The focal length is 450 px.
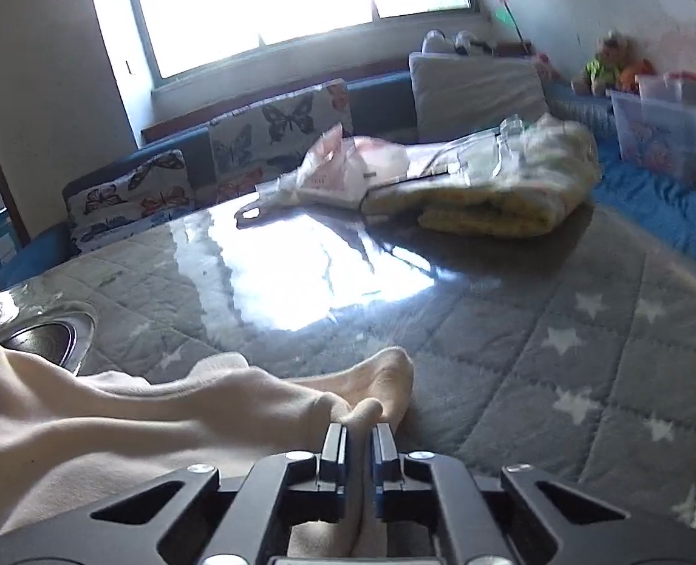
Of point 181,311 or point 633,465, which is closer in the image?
point 633,465

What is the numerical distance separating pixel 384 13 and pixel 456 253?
2.725 meters

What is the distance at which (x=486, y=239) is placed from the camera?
0.335 m

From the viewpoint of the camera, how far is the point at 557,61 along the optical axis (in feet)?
6.176

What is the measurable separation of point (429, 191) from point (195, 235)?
0.301 meters

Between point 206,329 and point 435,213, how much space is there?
0.656 feet

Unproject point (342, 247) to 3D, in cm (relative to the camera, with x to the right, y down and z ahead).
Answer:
(-0.4, -2.9, 38.2)

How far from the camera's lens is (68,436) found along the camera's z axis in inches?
5.89

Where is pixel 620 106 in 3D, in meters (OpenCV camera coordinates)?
(0.888, -0.607, 1.215)

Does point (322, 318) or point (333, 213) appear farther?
point (333, 213)

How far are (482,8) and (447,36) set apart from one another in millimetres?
355

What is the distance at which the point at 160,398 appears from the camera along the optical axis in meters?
0.174

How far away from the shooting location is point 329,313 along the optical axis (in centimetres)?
29.2

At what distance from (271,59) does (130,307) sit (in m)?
2.391

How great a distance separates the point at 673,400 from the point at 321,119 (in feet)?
5.897

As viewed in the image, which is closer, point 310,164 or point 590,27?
point 310,164

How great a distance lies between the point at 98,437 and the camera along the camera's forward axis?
0.503 feet

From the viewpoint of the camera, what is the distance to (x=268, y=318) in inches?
11.97

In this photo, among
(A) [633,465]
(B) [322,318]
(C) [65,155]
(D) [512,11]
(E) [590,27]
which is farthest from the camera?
(D) [512,11]

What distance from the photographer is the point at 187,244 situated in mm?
509

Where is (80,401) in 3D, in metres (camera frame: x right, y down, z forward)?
(-0.125, 0.052, 0.177)

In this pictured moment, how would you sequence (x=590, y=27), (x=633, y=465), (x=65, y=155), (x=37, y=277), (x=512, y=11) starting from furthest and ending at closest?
(x=512, y=11)
(x=65, y=155)
(x=590, y=27)
(x=37, y=277)
(x=633, y=465)

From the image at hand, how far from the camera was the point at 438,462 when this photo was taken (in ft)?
0.296
